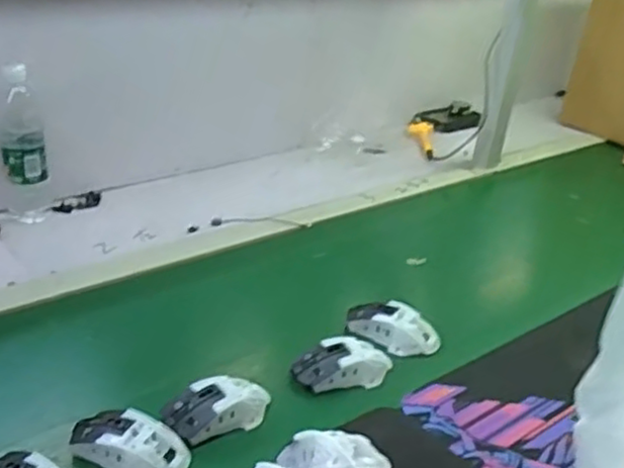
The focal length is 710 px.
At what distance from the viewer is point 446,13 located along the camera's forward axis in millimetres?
1542

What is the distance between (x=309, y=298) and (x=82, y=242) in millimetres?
338

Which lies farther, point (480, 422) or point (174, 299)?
point (174, 299)

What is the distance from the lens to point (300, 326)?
1.01 metres

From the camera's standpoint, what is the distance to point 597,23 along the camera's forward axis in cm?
163.0

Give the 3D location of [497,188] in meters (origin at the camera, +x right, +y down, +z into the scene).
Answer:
(0.357, -0.084, 1.403)

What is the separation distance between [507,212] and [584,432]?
1.00 metres

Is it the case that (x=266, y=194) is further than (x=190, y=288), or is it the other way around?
(x=266, y=194)

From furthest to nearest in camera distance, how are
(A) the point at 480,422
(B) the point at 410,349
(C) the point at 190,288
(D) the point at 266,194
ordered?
(D) the point at 266,194 > (C) the point at 190,288 > (B) the point at 410,349 > (A) the point at 480,422

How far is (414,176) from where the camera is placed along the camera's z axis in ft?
4.47

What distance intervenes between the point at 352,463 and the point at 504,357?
337mm

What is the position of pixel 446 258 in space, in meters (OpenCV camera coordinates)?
(0.245, 0.048, 1.309)

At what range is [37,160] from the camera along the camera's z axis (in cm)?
102.1

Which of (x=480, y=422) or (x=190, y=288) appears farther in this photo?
(x=190, y=288)

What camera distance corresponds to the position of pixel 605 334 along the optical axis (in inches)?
16.85

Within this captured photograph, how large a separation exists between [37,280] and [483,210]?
0.85 m

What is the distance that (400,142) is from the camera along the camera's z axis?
1488 mm

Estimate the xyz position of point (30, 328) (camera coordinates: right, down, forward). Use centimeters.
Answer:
(-33.1, 11.2, 80.7)

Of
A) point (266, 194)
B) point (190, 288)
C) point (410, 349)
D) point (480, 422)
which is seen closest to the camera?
point (480, 422)

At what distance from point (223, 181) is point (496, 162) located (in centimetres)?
53.5

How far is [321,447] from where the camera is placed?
1.859 feet

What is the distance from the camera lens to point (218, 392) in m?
0.69

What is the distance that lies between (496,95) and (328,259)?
0.49 metres
